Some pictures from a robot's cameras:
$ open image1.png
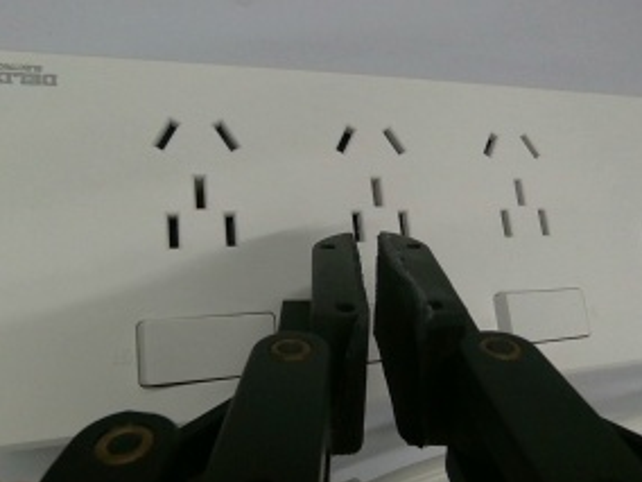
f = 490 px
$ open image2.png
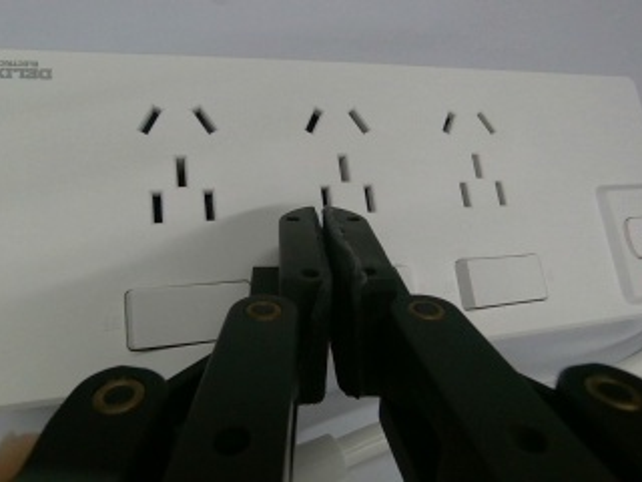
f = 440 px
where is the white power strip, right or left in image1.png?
Left
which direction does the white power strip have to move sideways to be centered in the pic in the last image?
Right
